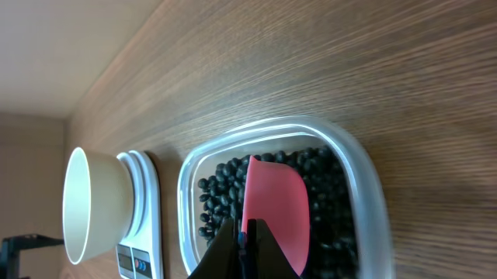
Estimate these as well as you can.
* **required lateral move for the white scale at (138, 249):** left
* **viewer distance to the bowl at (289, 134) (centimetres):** 14.9
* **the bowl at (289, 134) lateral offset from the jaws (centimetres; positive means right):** 2.5
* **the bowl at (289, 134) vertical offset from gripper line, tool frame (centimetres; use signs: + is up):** 1.2
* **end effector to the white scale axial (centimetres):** 21.1
